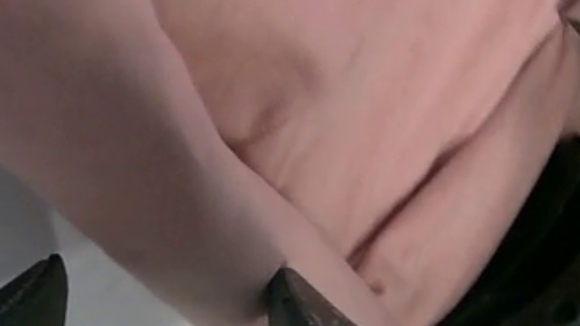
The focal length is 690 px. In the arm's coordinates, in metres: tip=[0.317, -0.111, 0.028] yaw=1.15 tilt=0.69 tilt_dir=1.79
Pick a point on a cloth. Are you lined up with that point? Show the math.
Cloth: pixel (240, 9)
Spot straight below the gripper: (165, 280)
Error right in the image ≈ 0.030 m
Error up in the image ≈ 0.051 m
Image right, in the arm's axes = (cos(yaw), sin(yaw)) = (cos(1.15), sin(1.15)) = (0.408, 0.913)
Image up, in the arm's axes = (-sin(yaw), cos(yaw)) = (-0.913, 0.408)
Move = error right * image right + error up * image up = 0.030 * (0.408, 0.913) + 0.051 * (-0.913, 0.408) = (-0.034, 0.048) m
New position = tip + move = (0.317, -0.111) + (-0.034, 0.048) = (0.283, -0.063) m
Length of the move = sqrt((-0.034)^2 + 0.048^2) = 0.059 m
Lined up (within 0.02 m)? 0.059 >= 0.02, so no
